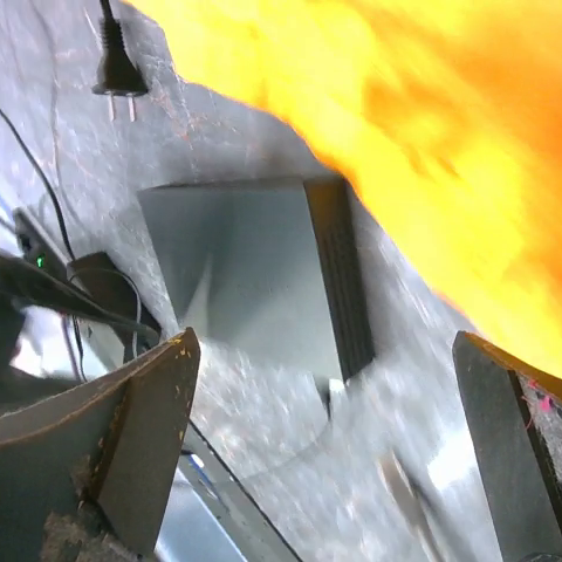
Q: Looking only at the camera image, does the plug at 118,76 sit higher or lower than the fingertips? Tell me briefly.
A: In the camera image, the plug at 118,76 appears higher than the fingertips.
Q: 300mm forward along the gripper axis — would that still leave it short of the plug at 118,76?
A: No.
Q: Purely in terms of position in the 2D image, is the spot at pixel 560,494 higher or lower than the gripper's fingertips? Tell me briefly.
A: In the 2D image, the spot at pixel 560,494 appears lower than the gripper's fingertips.
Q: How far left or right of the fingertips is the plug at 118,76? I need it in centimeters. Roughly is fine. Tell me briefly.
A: Measured left/right from the fingertips, the plug at 118,76 sits 13cm to the left.
